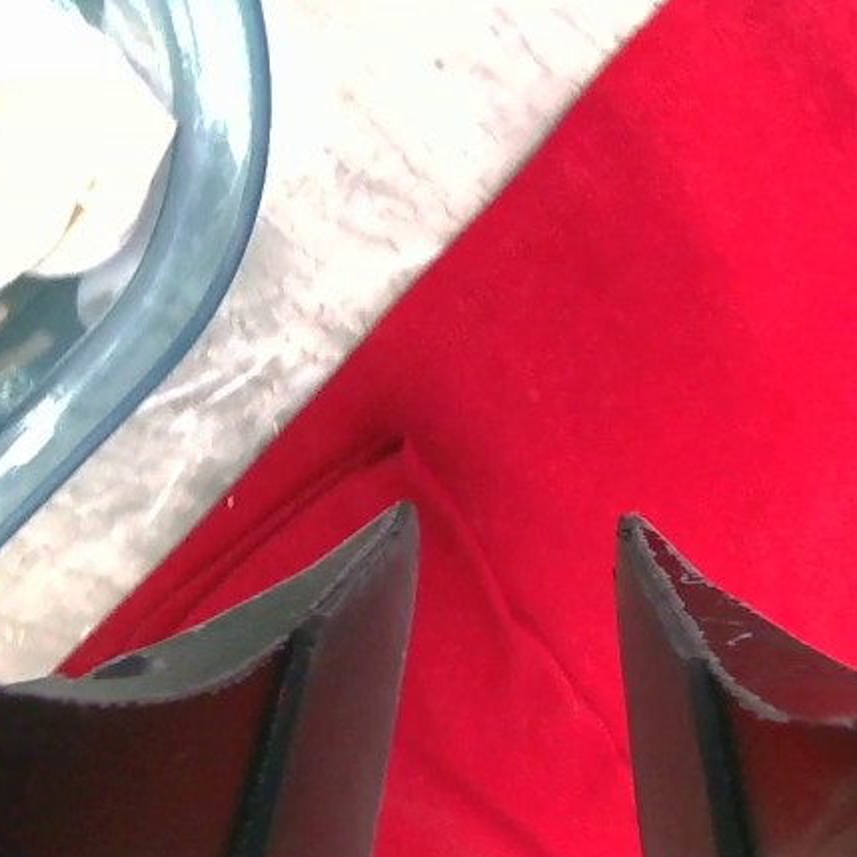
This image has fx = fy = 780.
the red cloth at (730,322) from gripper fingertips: 17 cm
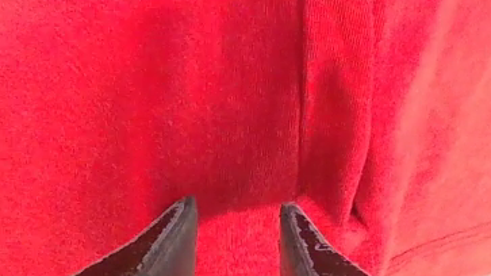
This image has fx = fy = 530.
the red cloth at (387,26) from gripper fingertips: 7 cm
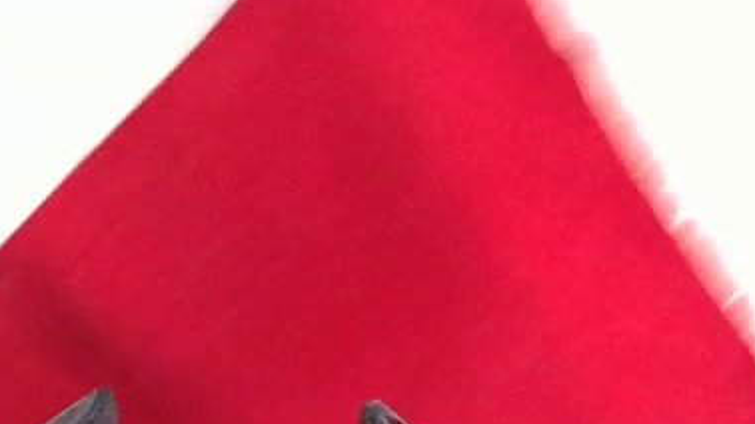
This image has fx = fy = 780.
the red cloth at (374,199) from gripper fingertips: 19 cm
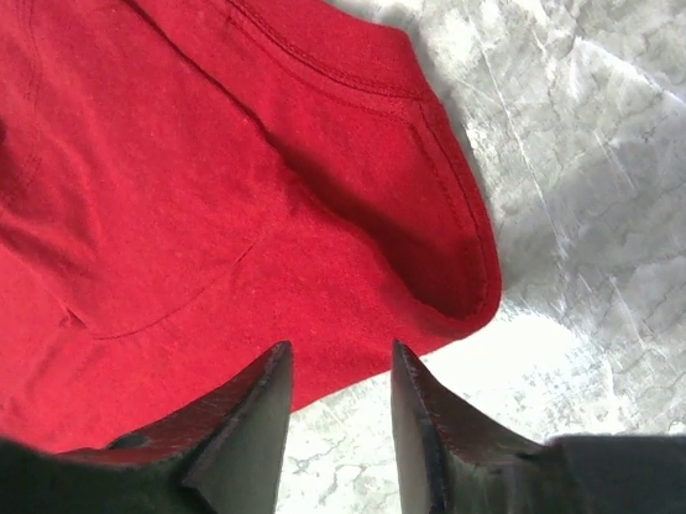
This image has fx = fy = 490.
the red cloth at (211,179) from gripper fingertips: 10 cm
